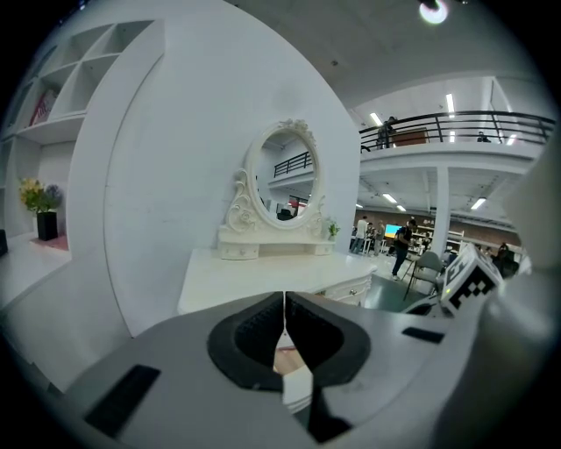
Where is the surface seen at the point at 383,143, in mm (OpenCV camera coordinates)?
(2739, -2151, 2652)

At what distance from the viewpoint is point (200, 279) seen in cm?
35.5

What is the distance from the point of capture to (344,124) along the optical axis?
108.7 cm

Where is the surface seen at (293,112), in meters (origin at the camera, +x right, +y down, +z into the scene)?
(0.090, -0.800, 0.777)

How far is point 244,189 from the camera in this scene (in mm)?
656

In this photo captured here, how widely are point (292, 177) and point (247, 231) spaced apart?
48.3 cm

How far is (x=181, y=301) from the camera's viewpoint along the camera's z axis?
242 mm

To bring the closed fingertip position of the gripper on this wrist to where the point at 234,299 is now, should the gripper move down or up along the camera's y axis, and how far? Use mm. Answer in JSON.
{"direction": "down", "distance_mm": 142}

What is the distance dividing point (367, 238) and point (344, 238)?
559.4 centimetres

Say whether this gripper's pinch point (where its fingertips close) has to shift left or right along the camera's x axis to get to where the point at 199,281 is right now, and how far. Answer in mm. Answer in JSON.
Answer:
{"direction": "left", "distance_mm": 255}

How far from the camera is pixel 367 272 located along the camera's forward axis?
2.051ft

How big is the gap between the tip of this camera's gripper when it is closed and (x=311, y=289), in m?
0.361

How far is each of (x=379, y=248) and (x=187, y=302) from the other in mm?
7112

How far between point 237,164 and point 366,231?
6.520 meters

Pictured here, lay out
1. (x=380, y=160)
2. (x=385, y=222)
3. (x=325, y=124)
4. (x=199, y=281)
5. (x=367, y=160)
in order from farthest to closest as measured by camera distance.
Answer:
(x=385, y=222), (x=367, y=160), (x=380, y=160), (x=325, y=124), (x=199, y=281)

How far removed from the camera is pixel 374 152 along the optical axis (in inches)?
106.00

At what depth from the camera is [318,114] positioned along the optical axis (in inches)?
35.35

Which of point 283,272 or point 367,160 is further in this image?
point 367,160

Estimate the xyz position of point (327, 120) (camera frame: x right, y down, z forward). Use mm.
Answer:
(413, -916, 953)

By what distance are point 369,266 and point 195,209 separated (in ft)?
3.486

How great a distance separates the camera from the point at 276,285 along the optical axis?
1.350ft

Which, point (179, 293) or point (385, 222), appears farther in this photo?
point (385, 222)

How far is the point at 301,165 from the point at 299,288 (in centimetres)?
80.3

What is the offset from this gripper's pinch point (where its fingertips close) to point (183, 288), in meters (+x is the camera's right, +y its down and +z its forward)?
(-0.274, 0.123, 0.183)

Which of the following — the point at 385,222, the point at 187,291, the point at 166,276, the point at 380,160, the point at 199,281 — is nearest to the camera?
the point at 187,291

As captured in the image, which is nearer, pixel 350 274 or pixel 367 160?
pixel 350 274

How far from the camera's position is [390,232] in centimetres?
521.1
